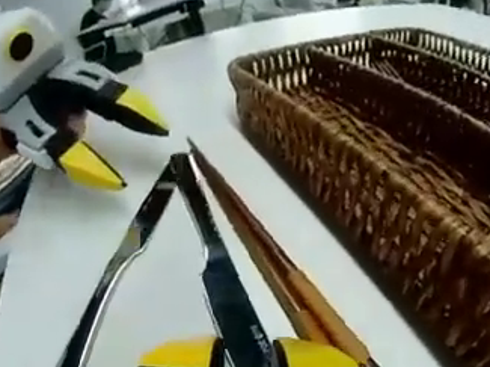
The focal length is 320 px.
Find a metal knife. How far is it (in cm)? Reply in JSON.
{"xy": [249, 349], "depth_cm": 12.3}
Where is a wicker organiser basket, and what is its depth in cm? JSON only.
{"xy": [454, 175], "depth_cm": 16.5}
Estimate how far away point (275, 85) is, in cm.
28.7
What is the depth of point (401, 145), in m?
0.199
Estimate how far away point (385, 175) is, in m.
0.111
